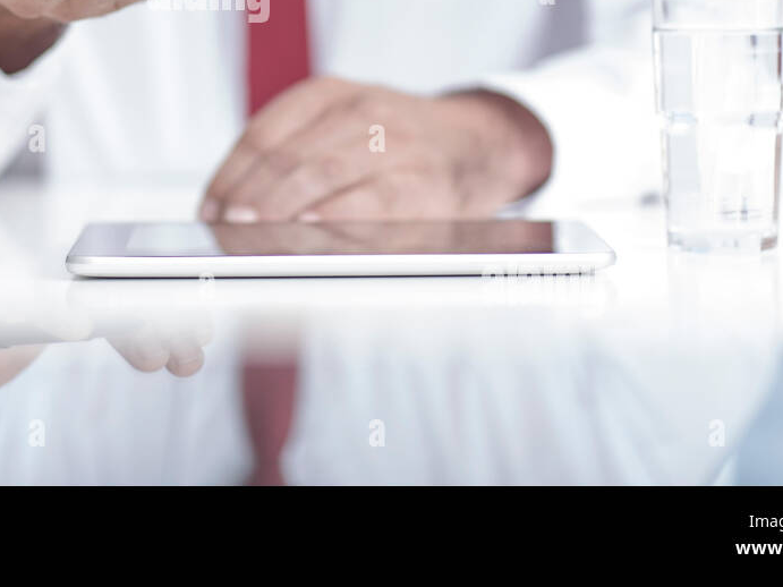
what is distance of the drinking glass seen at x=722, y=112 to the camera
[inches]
Roughly 35.4 in from the viewpoint.
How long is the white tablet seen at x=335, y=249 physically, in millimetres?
It's 234 mm long.
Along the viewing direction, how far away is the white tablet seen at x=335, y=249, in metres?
It's 0.858 m away.
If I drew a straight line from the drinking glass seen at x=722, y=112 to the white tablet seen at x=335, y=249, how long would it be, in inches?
About 7.6 in apart.
